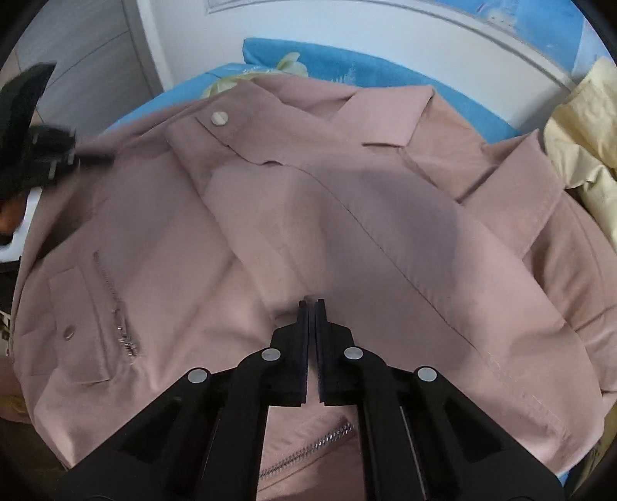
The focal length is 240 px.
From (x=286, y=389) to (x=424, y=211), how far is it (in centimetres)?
11.1

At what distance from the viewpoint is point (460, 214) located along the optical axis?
0.108 meters

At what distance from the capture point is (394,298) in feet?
0.352

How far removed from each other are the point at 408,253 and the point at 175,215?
0.146 m

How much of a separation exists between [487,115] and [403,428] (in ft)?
0.939

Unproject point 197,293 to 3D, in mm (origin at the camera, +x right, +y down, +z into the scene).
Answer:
(-62, 22, 123)

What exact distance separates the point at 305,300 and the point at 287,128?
117 millimetres

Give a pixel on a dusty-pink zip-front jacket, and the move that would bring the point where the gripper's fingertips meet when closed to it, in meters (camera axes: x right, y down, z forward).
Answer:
(347, 215), offset (0.020, -0.057, -0.005)

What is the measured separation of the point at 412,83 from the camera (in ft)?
0.689

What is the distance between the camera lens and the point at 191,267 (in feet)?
0.419

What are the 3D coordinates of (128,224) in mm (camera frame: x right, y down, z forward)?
(-128, -21, 135)

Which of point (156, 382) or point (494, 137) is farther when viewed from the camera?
point (494, 137)

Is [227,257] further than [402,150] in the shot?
No

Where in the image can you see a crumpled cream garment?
[582,135]

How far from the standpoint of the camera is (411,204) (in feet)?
0.399

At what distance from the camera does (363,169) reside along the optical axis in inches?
5.26

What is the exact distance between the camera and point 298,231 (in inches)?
4.90

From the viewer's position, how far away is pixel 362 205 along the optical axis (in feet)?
0.411

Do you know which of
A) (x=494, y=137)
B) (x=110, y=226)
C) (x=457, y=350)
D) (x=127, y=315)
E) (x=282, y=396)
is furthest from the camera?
(x=494, y=137)
